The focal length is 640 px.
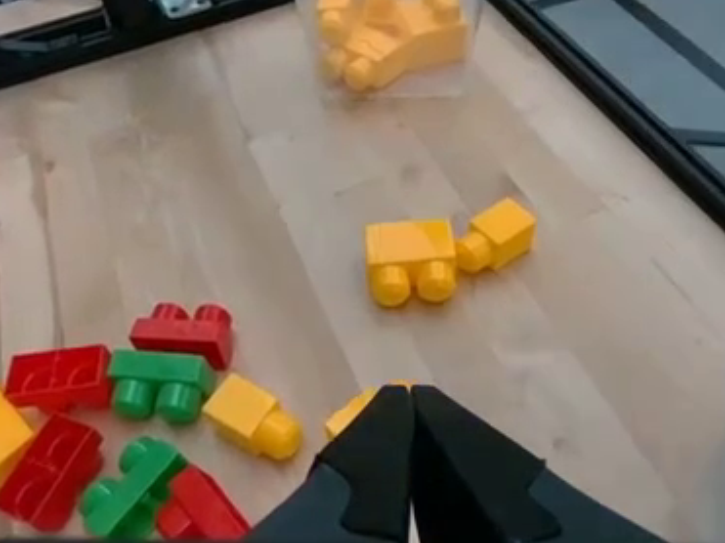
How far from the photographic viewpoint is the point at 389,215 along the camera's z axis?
0.516 meters

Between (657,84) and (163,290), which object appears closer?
(163,290)

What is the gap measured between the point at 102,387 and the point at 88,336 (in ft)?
0.254

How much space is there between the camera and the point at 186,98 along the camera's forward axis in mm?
636

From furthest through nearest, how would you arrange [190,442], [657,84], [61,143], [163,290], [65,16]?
1. [657,84]
2. [65,16]
3. [61,143]
4. [163,290]
5. [190,442]

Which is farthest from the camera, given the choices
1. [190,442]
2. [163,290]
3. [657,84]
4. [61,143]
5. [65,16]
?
[657,84]

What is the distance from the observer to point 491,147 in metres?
0.555

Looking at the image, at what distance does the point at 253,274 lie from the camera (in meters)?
0.490

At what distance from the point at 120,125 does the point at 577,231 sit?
0.437m

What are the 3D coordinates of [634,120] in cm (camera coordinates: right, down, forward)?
(23.0, -12.8, 54.2)

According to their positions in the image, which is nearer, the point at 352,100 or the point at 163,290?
the point at 163,290

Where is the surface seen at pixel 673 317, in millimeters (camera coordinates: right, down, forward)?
(214, 32, 436)

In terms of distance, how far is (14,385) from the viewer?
405mm

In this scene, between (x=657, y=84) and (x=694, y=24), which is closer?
(x=657, y=84)

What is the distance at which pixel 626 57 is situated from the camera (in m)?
1.970

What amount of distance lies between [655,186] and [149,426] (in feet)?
1.395

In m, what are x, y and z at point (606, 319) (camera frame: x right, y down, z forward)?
(0.169, 0.034, 0.439)

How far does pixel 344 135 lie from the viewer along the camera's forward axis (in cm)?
58.2

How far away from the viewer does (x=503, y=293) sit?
45.9cm

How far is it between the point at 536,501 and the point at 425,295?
38.2cm

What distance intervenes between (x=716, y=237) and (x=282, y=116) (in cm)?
38.5

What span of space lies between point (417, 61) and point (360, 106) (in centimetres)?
6.7

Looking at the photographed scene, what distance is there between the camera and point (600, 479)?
371mm
